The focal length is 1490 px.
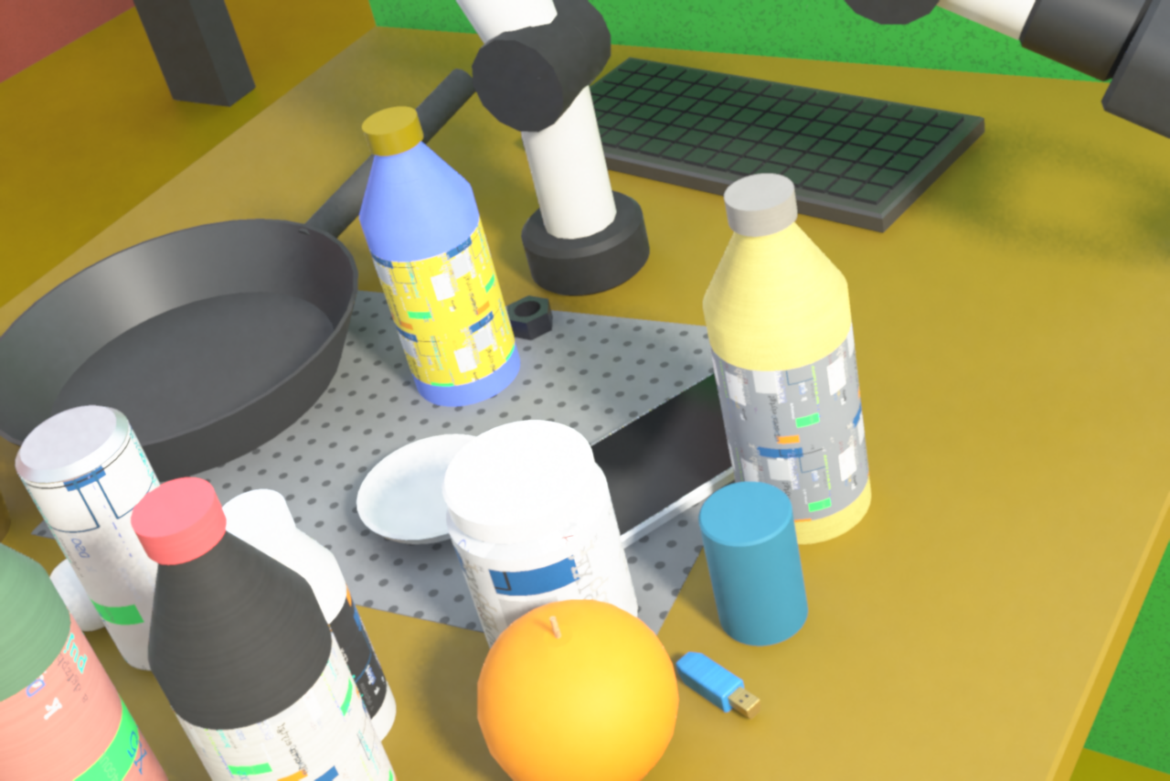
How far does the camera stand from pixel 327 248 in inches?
37.84

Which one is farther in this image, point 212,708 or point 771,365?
point 771,365

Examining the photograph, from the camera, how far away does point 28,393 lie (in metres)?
0.934

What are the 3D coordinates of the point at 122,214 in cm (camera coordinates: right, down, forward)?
(-87.2, -33.1, 280.4)

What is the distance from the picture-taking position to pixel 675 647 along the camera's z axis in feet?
2.249

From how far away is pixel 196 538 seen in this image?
50.8 centimetres

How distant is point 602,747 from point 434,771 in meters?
0.108

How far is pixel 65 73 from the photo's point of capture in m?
3.431

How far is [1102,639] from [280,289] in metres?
0.584

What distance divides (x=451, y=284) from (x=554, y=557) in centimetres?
23.1

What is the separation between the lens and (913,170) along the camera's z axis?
0.942m

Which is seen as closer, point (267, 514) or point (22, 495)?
point (267, 514)

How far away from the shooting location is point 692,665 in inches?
26.00

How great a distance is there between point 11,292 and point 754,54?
6.185ft

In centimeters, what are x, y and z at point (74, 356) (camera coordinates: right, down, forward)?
(-33.5, -2.2, 97.6)

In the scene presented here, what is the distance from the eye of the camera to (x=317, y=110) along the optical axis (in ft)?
4.028

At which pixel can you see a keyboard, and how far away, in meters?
(777, 133), 1.007 meters

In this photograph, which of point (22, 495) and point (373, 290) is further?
point (373, 290)
